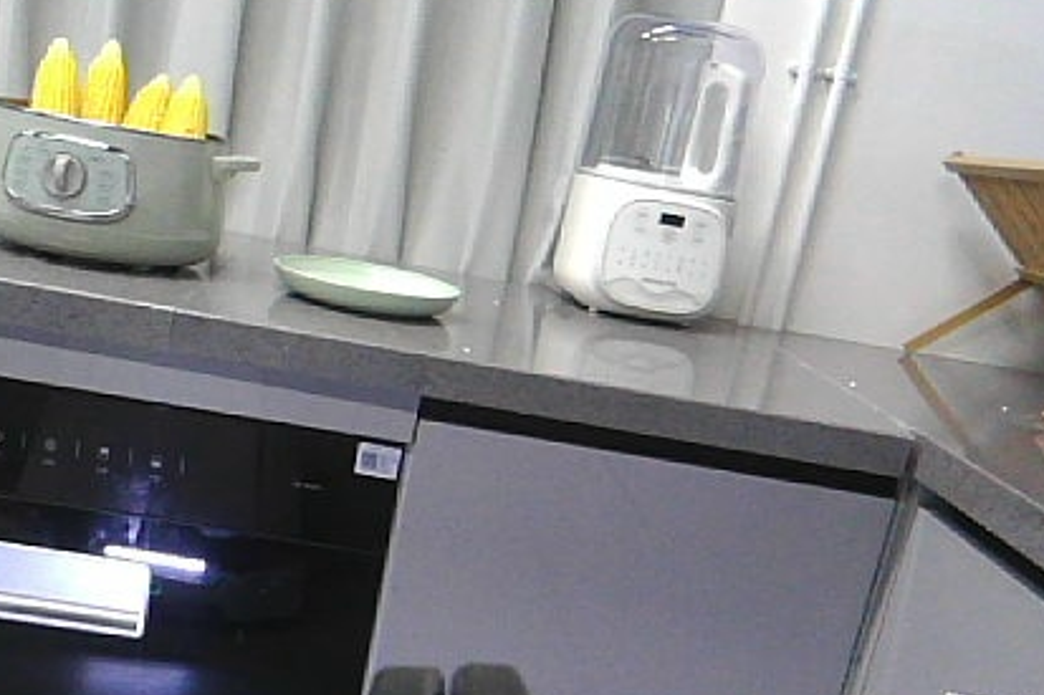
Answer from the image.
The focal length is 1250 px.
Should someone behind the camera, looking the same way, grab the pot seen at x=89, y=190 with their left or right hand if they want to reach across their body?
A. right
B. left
A
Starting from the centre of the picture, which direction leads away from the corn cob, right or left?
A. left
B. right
B
